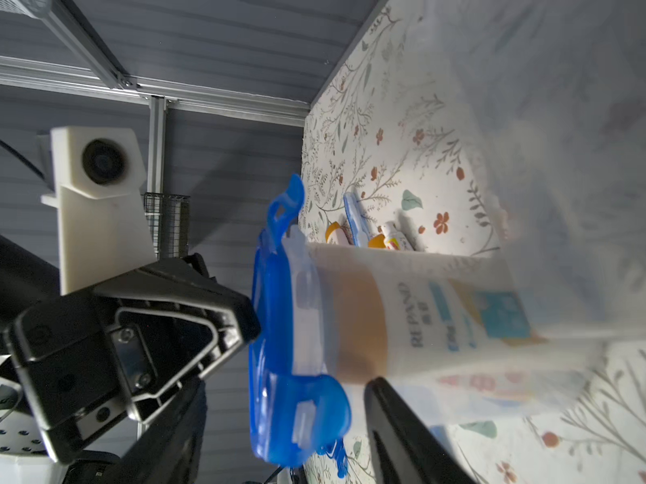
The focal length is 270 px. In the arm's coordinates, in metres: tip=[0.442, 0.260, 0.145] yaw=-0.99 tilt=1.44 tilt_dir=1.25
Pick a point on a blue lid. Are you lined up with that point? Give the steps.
Blue lid: at (299, 407)
Going straight down, the gripper lands at: (448, 391)
Offset right in the picture ≈ 0.009 m (as if seen from straight overhead; perspective puts the point's pixel left of the landing spot)
Offset up in the picture ≈ -0.003 m
Picture right, in the arm's axes = (cos(yaw), sin(yaw)) = (cos(-0.99), sin(-0.99)) = (0.549, -0.836)
Picture up, in the arm's axes = (-sin(yaw), cos(yaw)) = (0.836, 0.549)
Move = offset right × picture right + offset up × picture up = 0.009 × (0.549, -0.836) + (-0.003) × (0.836, 0.549) = (0.002, -0.009) m
New position = tip + move = (0.442, 0.260) + (0.002, -0.009) = (0.444, 0.251) m
Distance to move = √(0.002² + (-0.009)²) = 0.009 m
Lined up (within 0.02 m)? 0.009 < 0.02, so yes
